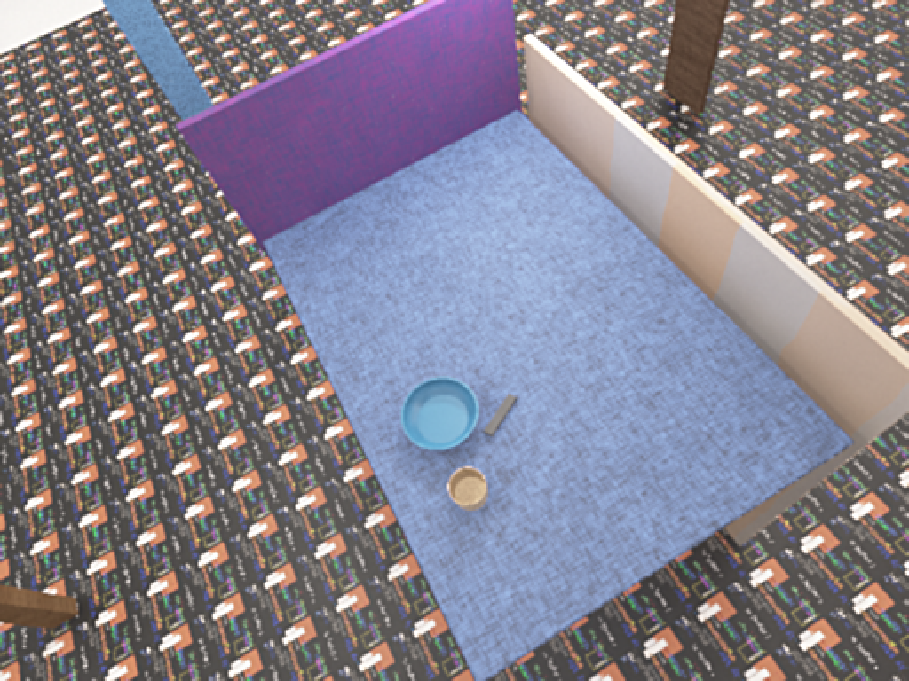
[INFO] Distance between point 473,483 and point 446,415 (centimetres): 14
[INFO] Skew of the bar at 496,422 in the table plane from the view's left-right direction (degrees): 55
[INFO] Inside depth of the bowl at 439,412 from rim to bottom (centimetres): 3
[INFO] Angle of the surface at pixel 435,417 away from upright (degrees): 90
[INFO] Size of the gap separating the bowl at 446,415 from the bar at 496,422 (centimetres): 2
